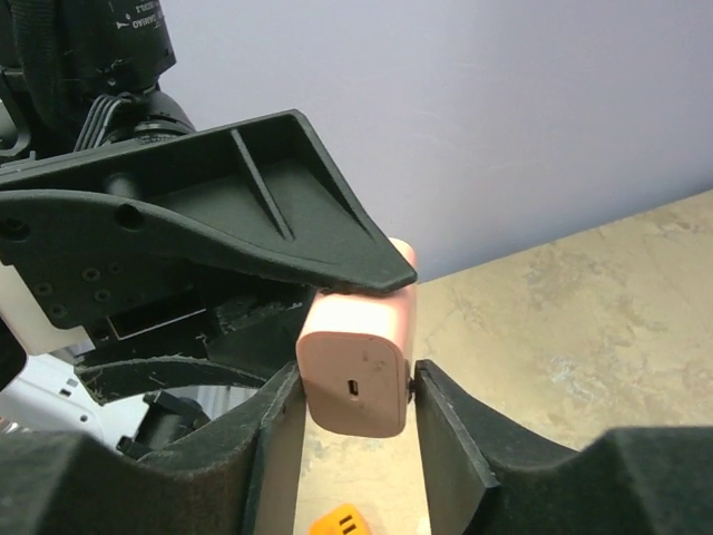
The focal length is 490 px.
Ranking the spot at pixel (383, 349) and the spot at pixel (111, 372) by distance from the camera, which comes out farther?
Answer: The spot at pixel (111, 372)
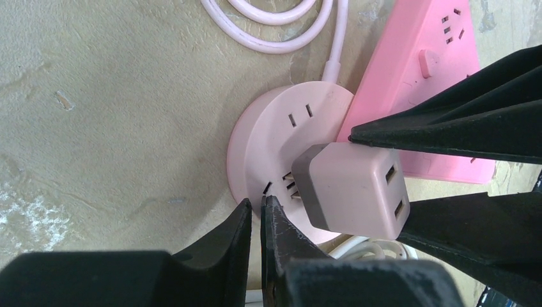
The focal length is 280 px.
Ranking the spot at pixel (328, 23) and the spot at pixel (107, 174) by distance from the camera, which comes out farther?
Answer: The spot at pixel (328, 23)
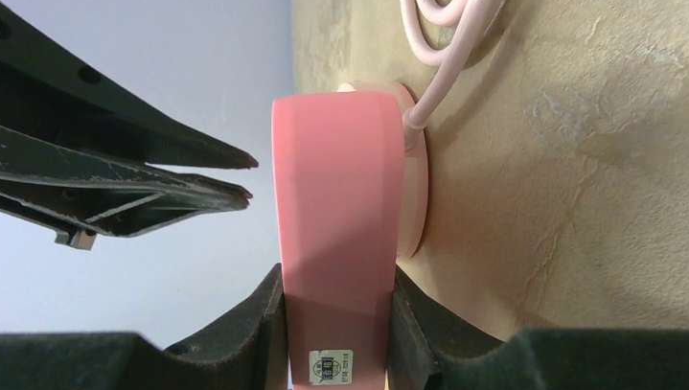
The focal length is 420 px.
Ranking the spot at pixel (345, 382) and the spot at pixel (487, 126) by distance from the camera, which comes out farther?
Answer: The spot at pixel (487, 126)
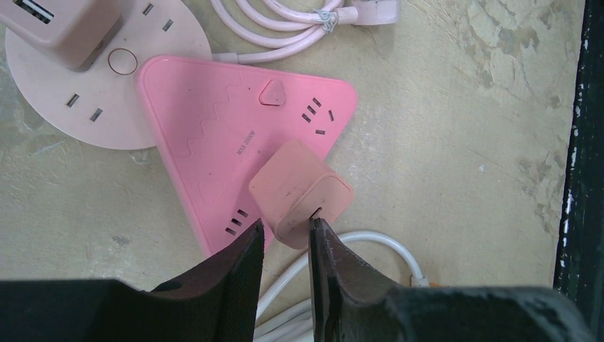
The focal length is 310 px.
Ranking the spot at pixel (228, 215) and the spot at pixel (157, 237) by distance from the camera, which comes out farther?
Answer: The spot at pixel (157, 237)
